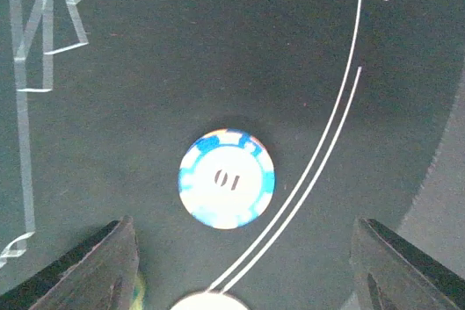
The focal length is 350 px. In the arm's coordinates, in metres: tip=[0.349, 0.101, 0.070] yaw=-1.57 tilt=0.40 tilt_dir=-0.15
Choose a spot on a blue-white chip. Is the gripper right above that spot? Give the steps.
Blue-white chip: at (227, 176)
Spot straight below the gripper: (236, 189)
Offset right in the picture ≈ -0.004 m
Offset up in the picture ≈ 0.006 m
Picture right, in the arm's axes = (cos(yaw), sin(yaw)) = (cos(-1.57), sin(-1.57)) = (0.001, -1.000)
Picture up, in the arm's axes = (-sin(yaw), cos(yaw)) = (1.000, 0.001)
Move = offset right × picture right + offset up × picture up = -0.004 × (0.001, -1.000) + 0.006 × (1.000, 0.001) = (0.006, 0.004) m
New position = tip + move = (0.349, 0.101) + (0.006, 0.004) = (0.355, 0.105) m
Distance to move = √(0.006² + 0.004²) = 0.007 m
Lined up (within 0.02 m)? 0.007 < 0.02, so yes
